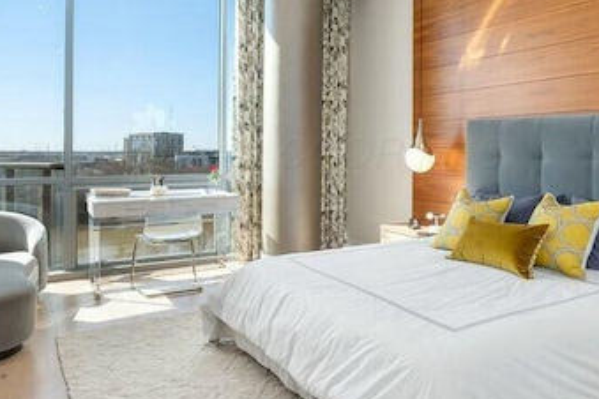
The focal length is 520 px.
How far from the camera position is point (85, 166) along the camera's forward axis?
5.30 metres

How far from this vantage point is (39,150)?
515cm

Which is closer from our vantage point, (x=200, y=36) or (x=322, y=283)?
(x=322, y=283)

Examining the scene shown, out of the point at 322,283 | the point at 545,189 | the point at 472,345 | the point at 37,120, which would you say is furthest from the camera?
the point at 37,120

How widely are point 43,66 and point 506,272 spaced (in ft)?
14.5

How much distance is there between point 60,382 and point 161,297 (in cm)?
156

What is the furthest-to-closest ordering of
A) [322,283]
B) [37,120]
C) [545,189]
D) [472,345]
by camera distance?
[37,120] → [545,189] → [322,283] → [472,345]

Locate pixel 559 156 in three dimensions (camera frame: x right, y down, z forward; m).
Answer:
(1.77, -0.29, 3.31)

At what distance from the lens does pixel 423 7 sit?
469 centimetres

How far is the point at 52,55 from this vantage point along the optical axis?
200 inches

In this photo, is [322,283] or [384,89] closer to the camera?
[322,283]

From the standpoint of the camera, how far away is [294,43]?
5066mm

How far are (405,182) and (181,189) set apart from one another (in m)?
2.24

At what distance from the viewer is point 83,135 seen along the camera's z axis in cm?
524

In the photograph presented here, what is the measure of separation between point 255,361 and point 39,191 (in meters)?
3.07

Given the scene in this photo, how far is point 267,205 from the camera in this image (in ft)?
17.5

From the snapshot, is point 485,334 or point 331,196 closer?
point 485,334

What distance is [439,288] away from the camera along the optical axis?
2.43 metres

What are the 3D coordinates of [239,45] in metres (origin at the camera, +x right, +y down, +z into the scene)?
(-0.58, -1.59, 5.38)

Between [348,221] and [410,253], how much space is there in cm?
272

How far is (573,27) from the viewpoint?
10.7 ft

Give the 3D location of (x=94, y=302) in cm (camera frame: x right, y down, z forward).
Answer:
(-155, 78, 453)

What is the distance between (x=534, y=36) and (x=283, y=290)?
261cm
